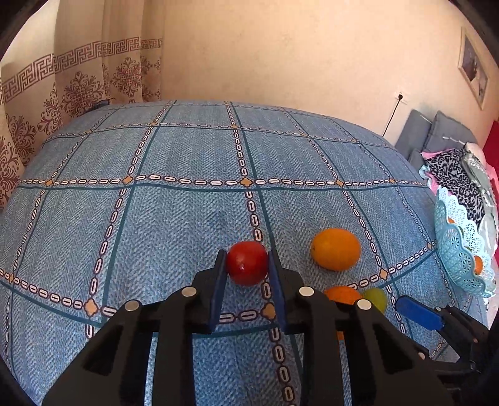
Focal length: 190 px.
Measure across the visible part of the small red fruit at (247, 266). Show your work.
True size: about 2.9 cm
Edges: (247, 240), (247, 286)
Size in pixels = 286 - 240 = 46 px
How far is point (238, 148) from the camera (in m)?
0.242
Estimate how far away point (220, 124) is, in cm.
28.4
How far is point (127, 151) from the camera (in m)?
0.199
